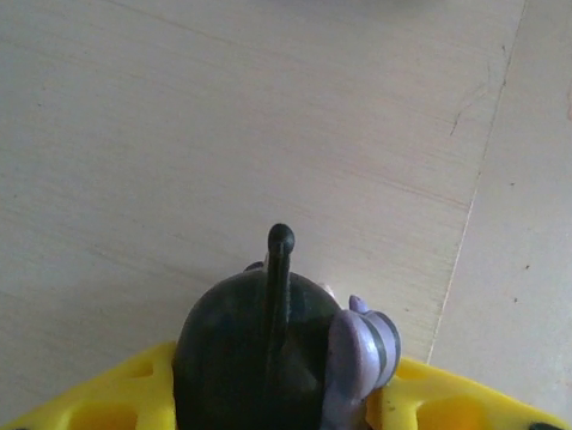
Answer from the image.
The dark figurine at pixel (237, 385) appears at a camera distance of 7.0 cm.
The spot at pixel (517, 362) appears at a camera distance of 18.4 cm.
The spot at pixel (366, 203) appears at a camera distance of 12.3 cm.
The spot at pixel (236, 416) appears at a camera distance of 6.9 cm.
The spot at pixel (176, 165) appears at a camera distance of 12.2 cm.
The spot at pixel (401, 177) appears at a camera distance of 12.5 cm.
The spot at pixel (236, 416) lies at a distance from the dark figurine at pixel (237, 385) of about 0.4 cm.
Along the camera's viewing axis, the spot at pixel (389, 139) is 12.6 cm out.
